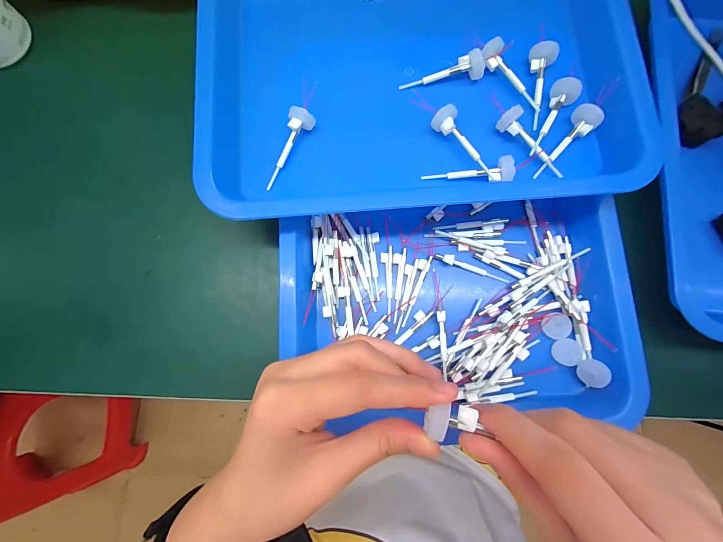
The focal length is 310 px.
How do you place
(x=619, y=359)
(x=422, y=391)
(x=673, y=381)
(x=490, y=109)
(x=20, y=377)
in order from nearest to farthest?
(x=422, y=391) → (x=619, y=359) → (x=490, y=109) → (x=673, y=381) → (x=20, y=377)

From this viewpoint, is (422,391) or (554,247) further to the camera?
(554,247)

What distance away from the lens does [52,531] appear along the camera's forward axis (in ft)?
3.271

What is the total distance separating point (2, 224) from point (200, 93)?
34.4 centimetres

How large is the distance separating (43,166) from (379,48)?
444 millimetres

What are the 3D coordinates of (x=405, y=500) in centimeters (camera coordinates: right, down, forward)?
(5.1, 26.8, 36.4)

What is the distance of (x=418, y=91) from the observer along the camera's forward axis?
26.1 cm

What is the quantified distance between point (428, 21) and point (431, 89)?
0.218 feet

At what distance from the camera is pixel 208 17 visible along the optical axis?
0.245 meters

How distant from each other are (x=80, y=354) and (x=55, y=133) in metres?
0.340

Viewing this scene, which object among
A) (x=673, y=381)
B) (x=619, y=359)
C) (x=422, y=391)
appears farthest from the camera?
(x=673, y=381)

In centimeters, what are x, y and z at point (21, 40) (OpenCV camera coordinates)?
(-33.9, -23.0, 31.2)

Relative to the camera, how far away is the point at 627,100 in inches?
8.95

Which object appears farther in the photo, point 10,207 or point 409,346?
point 10,207

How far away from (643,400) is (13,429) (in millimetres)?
995

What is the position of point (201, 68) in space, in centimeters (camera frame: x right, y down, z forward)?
(-12.0, -15.3, 23.6)

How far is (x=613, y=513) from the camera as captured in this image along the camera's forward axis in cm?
10.5

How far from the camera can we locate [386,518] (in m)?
0.347

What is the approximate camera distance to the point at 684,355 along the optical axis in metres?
0.338

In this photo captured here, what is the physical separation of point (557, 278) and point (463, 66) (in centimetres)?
18.9

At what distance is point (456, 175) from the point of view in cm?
24.1

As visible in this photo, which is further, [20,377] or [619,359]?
[20,377]

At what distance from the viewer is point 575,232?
10.25 inches
